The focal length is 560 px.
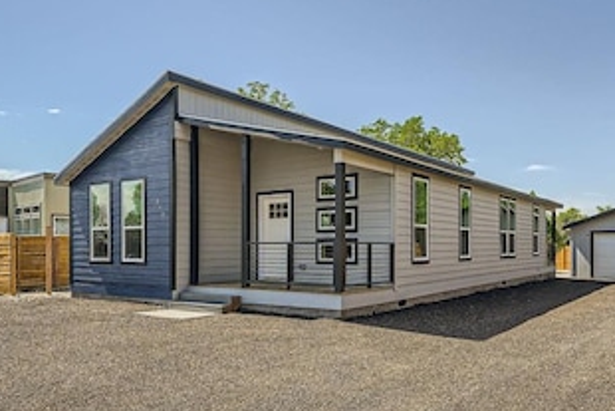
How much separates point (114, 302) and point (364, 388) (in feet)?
28.9

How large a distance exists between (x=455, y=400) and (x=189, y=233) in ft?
28.4

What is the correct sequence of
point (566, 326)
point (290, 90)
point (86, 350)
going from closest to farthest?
point (86, 350) → point (566, 326) → point (290, 90)

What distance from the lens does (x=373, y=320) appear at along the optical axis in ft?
33.4

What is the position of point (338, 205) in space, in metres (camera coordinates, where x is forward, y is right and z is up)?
(10.30, 0.57, -0.03)

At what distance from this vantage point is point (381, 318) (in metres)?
10.4

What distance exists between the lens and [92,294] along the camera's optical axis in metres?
14.1

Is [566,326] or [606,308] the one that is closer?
[566,326]

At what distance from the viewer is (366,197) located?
42.1 ft

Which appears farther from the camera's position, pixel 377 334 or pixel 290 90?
pixel 290 90

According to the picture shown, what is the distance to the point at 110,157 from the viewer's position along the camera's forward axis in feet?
46.3

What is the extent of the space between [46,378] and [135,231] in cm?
735

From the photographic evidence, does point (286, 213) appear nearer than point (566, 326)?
No

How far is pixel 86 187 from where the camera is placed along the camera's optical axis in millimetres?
14703

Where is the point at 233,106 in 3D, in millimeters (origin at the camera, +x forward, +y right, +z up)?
(13593, -1745, 2300)

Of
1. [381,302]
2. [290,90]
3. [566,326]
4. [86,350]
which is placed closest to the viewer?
[86,350]

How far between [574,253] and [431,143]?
15.1 m

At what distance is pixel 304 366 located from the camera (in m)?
6.58

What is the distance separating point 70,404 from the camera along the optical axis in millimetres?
5148

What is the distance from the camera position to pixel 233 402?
5.16 meters

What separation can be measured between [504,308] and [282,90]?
94.5 ft

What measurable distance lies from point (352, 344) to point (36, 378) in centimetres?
403

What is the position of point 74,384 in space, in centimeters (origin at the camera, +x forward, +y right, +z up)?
(584, -245, -189)
